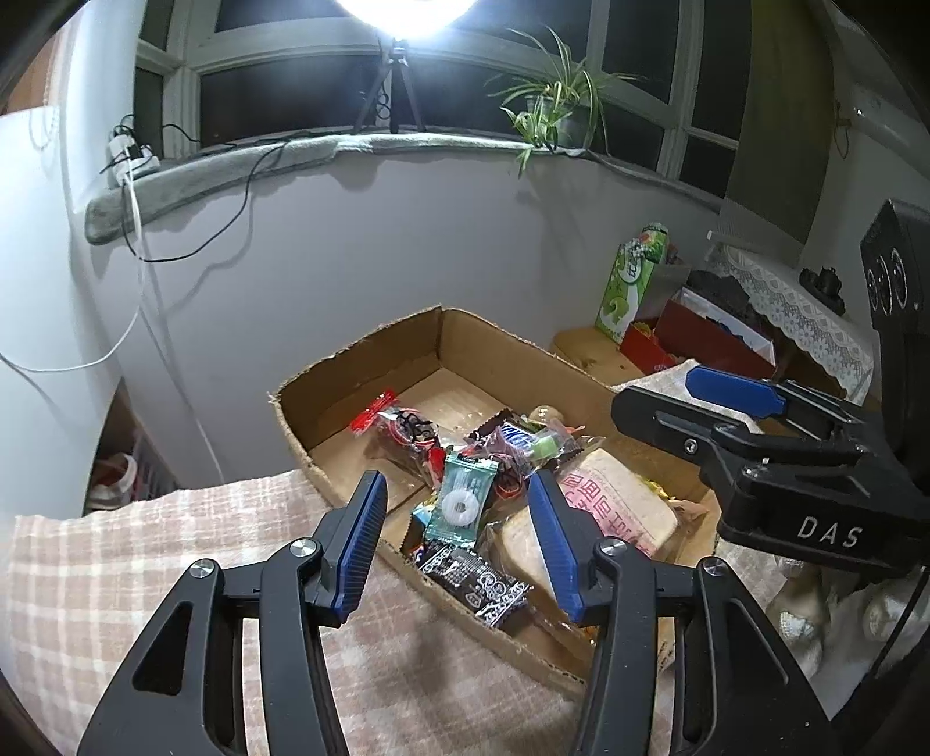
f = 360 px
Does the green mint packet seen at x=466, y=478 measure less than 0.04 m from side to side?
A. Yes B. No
A. Yes
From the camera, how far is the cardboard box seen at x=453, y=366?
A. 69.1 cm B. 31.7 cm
B. 31.7 cm
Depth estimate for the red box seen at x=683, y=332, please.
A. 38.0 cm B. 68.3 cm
B. 68.3 cm
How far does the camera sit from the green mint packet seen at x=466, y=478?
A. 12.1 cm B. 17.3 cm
B. 17.3 cm
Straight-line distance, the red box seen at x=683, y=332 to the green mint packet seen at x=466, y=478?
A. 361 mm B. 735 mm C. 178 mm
B. 735 mm
